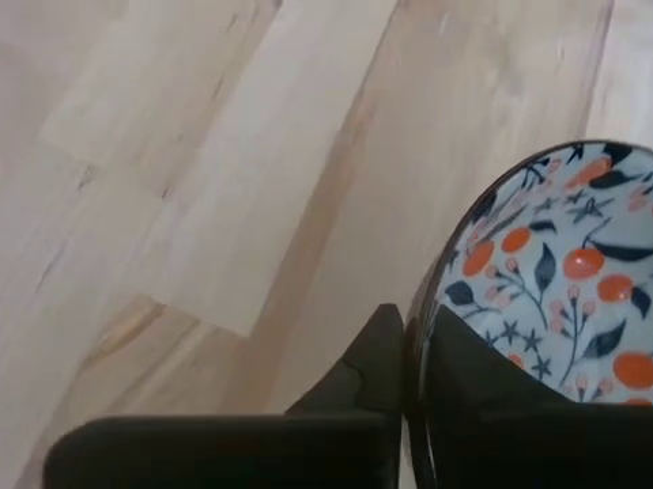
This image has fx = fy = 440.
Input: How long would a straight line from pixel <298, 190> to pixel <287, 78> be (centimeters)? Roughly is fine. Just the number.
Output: 5
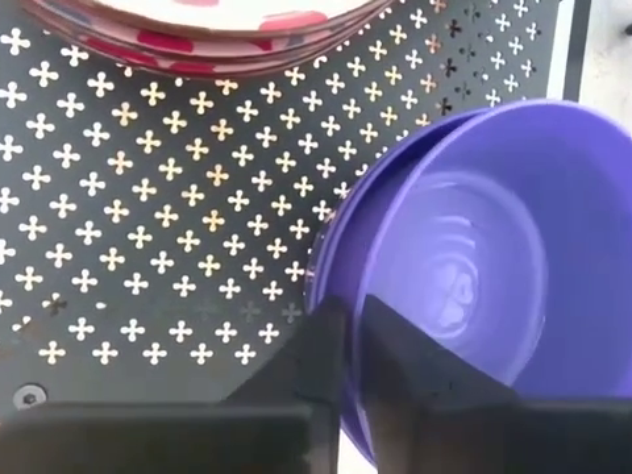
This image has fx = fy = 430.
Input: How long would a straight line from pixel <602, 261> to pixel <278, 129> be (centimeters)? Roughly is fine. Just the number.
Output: 12
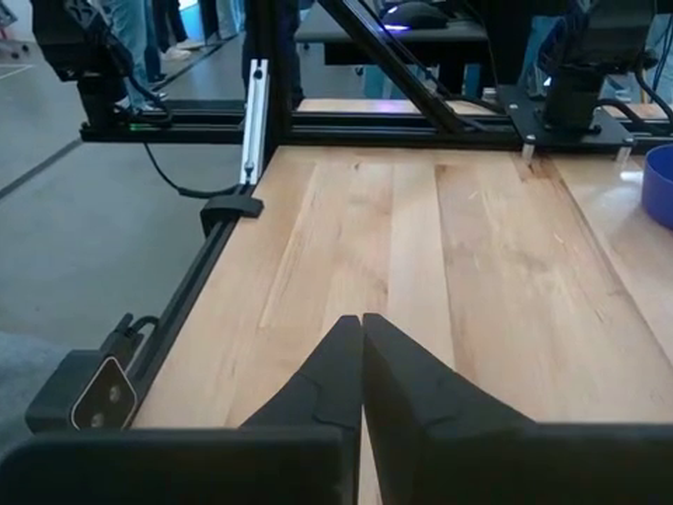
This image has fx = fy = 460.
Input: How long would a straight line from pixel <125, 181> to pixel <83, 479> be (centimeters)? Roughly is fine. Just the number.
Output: 254
